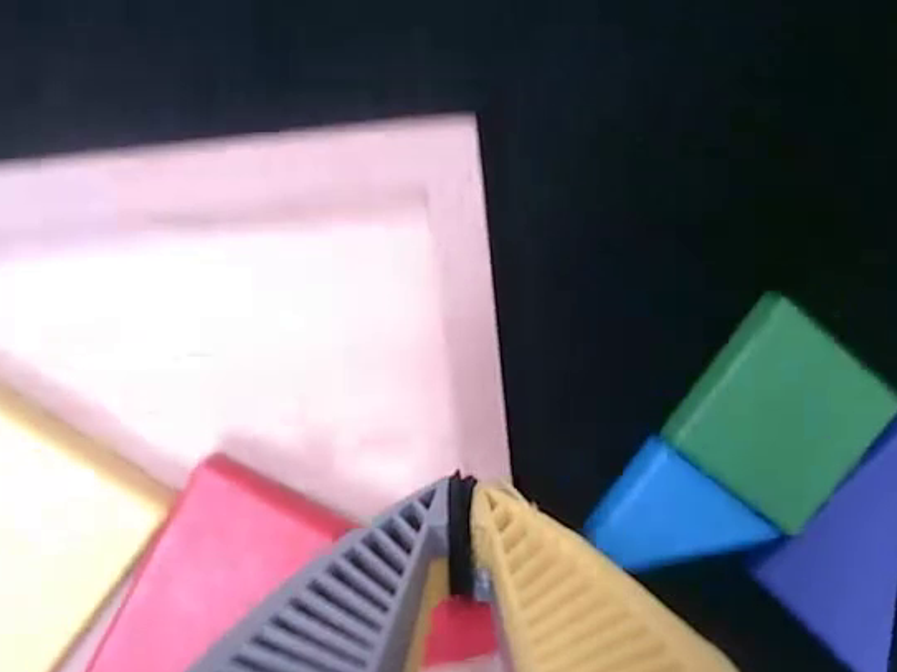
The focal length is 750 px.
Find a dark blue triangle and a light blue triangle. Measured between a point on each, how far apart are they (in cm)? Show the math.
Dark blue triangle: at (846, 553), depth ≈ 15.7 cm
Light blue triangle: at (674, 517), depth ≈ 14.8 cm
Difference across the image ≈ 3.9 cm
Depth difference = 15.7 - 14.8 = 0.9 cm
Distance = sqrt(difference across the image^2 + depth difference^2) = sqrt(3.9^2 + 0.9^2) = 4.0 cm
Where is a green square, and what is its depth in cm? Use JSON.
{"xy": [780, 411], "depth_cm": 14.6}
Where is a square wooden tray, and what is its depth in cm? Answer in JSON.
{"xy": [460, 248], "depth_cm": 13.2}
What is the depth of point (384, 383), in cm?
13.9
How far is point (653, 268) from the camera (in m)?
0.144
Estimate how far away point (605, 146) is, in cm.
13.8
